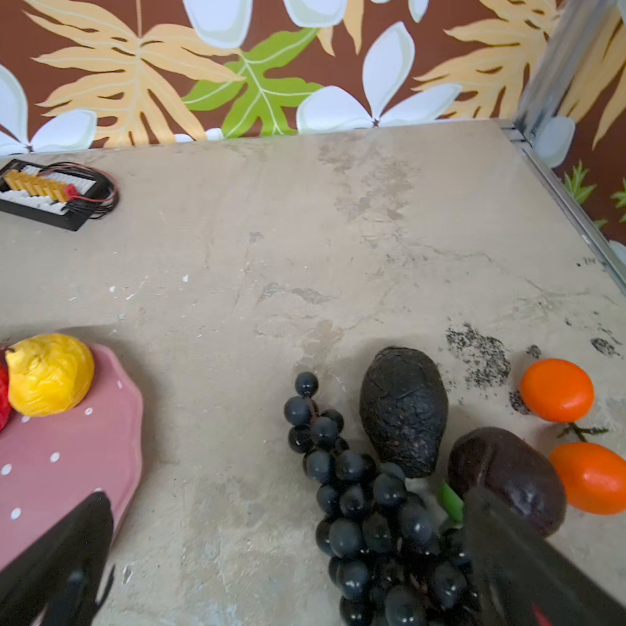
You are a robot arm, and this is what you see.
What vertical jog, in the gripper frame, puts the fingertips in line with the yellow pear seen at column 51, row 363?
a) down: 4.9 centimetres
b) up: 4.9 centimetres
a) down: 4.9 centimetres

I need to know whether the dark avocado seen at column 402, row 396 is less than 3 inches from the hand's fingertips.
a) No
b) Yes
a) No

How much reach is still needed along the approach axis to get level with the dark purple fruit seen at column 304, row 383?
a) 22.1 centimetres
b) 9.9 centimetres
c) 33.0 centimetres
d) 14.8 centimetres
d) 14.8 centimetres

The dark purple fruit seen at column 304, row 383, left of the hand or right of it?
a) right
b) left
a) right

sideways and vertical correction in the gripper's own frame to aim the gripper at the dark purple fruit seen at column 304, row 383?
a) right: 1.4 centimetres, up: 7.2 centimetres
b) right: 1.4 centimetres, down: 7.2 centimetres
b) right: 1.4 centimetres, down: 7.2 centimetres

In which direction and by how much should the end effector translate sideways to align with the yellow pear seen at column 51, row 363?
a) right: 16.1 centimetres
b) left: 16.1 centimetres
b) left: 16.1 centimetres

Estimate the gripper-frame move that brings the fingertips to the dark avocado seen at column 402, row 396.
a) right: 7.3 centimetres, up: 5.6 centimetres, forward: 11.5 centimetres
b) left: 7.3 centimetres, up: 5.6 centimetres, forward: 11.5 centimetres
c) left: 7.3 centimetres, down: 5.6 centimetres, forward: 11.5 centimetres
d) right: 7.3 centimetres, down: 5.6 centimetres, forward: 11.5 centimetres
d) right: 7.3 centimetres, down: 5.6 centimetres, forward: 11.5 centimetres

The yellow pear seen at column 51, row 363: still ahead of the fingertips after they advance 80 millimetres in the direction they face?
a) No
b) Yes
b) Yes

